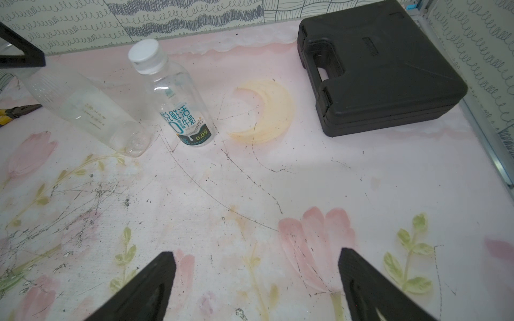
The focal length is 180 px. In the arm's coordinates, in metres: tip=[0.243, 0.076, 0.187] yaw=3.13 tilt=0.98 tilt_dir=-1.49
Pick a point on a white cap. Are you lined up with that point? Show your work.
White cap: pixel (143, 50)
Going straight down, the gripper lands at: (273, 262)
Offset right in the image ≈ -0.135 m
Offset up in the image ≈ 0.204 m
Image right, in the arm's axes = (cos(yaw), sin(yaw)) = (cos(3.13), sin(3.13)) = (-1.000, 0.012)
Image up, in the arm's axes = (-sin(yaw), cos(yaw)) = (-0.012, -1.000)
Move = offset right * image right + offset up * image up = -0.135 * (-1.000, 0.012) + 0.204 * (-0.012, -1.000) = (0.133, -0.206) m
New position = tip + move = (0.243, 0.076) + (0.133, -0.206) = (0.376, -0.130) m
Length of the move = sqrt(0.133^2 + (-0.206)^2) = 0.245 m
Lined up (within 0.02 m)? 0.245 >= 0.02, so no
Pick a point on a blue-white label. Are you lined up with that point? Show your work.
Blue-white label: pixel (185, 122)
Going straight down, the gripper lands at: (273, 262)
Offset right in the image ≈ -0.121 m
Offset up in the image ≈ 0.174 m
Image right, in the arm's axes = (cos(yaw), sin(yaw)) = (cos(3.13), sin(3.13)) = (-1.000, 0.012)
Image up, in the arm's axes = (-sin(yaw), cos(yaw)) = (-0.012, -1.000)
Move = offset right * image right + offset up * image up = -0.121 * (-1.000, 0.012) + 0.174 * (-0.012, -1.000) = (0.119, -0.175) m
New position = tip + move = (0.243, 0.076) + (0.119, -0.175) = (0.362, -0.099) m
Length of the move = sqrt(0.119^2 + (-0.175)^2) = 0.212 m
Lined up (within 0.02 m)? 0.212 >= 0.02, so no
